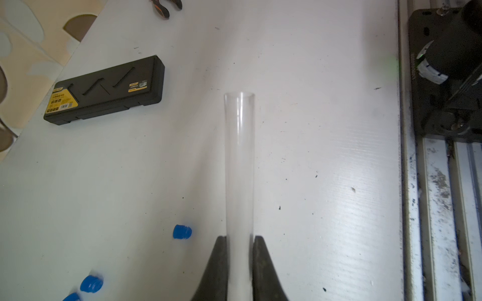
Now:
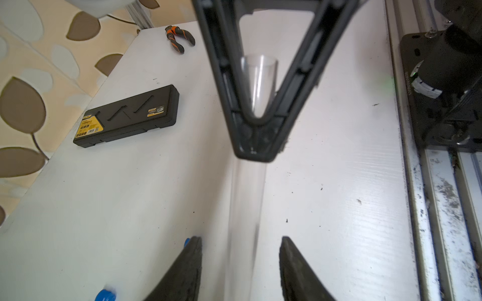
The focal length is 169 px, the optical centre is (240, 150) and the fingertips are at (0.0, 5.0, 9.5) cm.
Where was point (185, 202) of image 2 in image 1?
[174, 187]
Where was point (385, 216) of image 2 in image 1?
[377, 205]
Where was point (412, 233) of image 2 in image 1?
[402, 222]
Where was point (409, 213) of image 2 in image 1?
[401, 202]
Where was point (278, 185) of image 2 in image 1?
[272, 172]
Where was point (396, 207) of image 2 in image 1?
[389, 196]
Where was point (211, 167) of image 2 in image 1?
[202, 150]
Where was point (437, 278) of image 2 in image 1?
[421, 264]
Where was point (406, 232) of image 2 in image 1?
[396, 221]
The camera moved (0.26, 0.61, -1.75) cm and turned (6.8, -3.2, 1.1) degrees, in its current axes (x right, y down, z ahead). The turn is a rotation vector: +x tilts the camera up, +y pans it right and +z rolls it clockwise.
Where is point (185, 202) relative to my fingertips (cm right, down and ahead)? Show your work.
Match in image 1: (174, 187)
Lens distortion: small
Corrected for the turn = (174, 187) rotated by (-6.8, 3.2, -1.1) degrees = (184, 209)
Parallax in y = 209 − 202 = 7 px, too small to triangulate
Depth ≈ 26.6 cm
Right of the camera ≈ -8.7 cm
Down from the camera ≈ 7.7 cm
Offset = (right, down, depth) − fingertips = (-8.7, 7.7, 26.6) − (0.0, 5.0, 9.5) = (-8.7, 2.7, 17.1) cm
Is that point where the fingertips would close? no
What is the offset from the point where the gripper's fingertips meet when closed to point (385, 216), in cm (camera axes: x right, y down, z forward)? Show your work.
Match in image 1: (377, 205)
Lens distortion: small
Corrected for the turn = (377, 205) rotated by (-6.8, 3.2, -1.1) degrees = (402, 229)
Parallax in x = 402 − 385 = 17 px
Pixels from centre = 402 − 240 = 162 px
Depth = (focal length × move right − pixels from centre × move ahead) / parallax = (169 × 0.26 − 162 × (-1.75)) / 17 = (43.94 − (-283.5)) / 17 = 327.44 / 17 = 19.3 cm
Right of the camera ≈ 16.7 cm
Down from the camera ≈ 7.2 cm
Offset = (right, down, depth) − fingertips = (16.7, 7.2, 19.3) − (0.0, 5.0, 9.5) = (16.7, 2.2, 9.8) cm
Is that point where the fingertips would close? no
